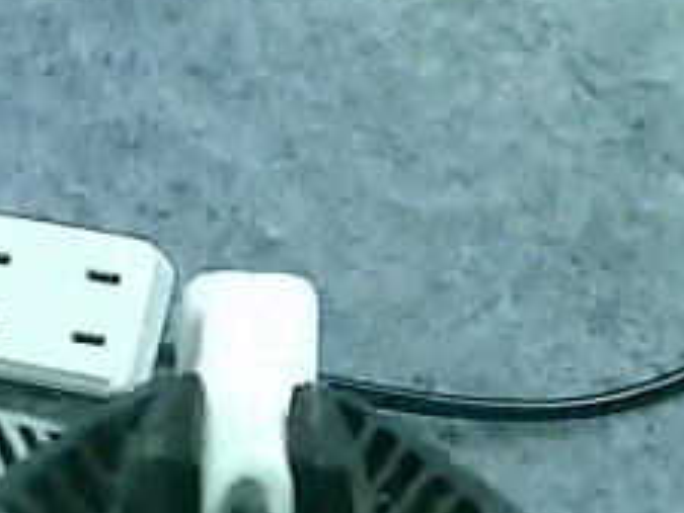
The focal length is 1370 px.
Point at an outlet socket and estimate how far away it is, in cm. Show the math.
Position in the image: (25, 302)
Edges: (7, 378), (34, 222)
Span in pixels = √((34 - 7)² + (378 - 222)²) = 158 px
Actual span ≈ 2.9 cm
Distance = focal length · actual span / span in pixels = 1370 · 2.9 / 158 = 25.1 cm
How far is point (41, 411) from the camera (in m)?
0.268
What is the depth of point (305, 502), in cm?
11.6
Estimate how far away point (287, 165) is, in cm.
28.2
